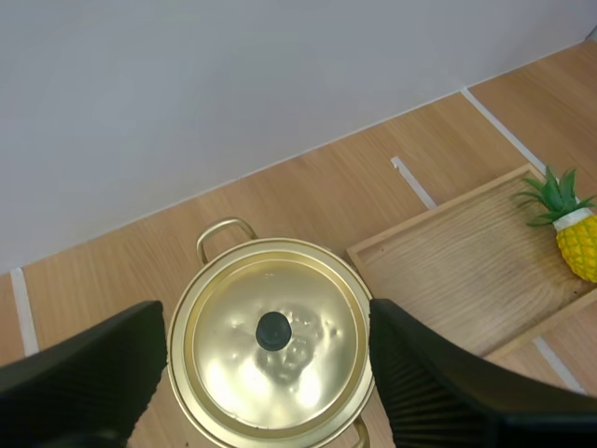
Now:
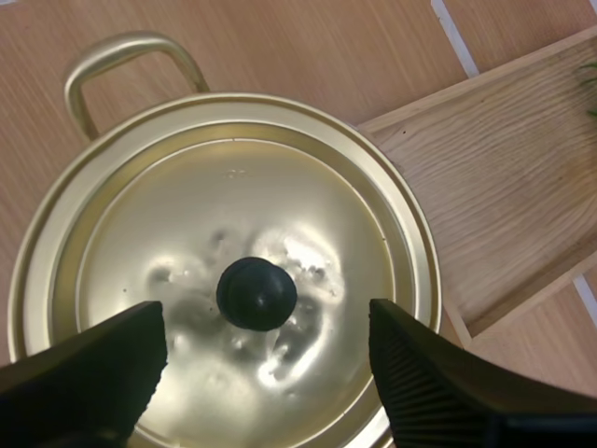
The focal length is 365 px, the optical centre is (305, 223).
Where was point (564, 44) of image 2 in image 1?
[493, 183]
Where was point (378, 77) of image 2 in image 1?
[366, 218]
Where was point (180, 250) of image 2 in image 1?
[241, 314]
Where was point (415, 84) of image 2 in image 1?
[392, 219]
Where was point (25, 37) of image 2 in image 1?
[176, 221]
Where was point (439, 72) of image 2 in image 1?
[408, 210]
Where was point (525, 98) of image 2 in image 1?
[473, 219]
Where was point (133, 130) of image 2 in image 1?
[222, 258]
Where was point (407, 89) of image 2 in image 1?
[386, 223]
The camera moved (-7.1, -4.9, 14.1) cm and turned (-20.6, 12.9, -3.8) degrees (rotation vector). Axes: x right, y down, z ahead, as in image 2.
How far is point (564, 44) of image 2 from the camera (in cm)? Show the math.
Match in image 1: (493, 183)
Lens distortion: small
With the camera's turn undone = (493, 183) rotated by (20.6, -12.9, 3.8) degrees = (418, 59)
Disparity in x = 418 - 564 = -146 px
Pixels from centre = 418 - 305 = 113 px
Depth = (focal length · move right - pixels from centre · move ahead) / disparity = (365 · (-7.1) - 113 · 14.1) / (-146) = (-2591.5 - 1593.3) / (-146) = -4184.8 / (-146) = 28.7 cm
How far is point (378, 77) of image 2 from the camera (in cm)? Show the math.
Match in image 1: (366, 218)
Lens distortion: small
With the camera's turn undone = (366, 218) rotated by (20.6, -12.9, 3.8) degrees = (289, 82)
Disparity in x = 289 - 378 = -89 px
Pixels from centre = 289 - 305 = -16 px
Depth = (focal length · move right - pixels from centre · move ahead) / disparity = (365 · (-7.1) - (-16) · 14.1) / (-89) = (-2591.5 - (-225.6)) / (-89) = -2365.9 / (-89) = 26.6 cm
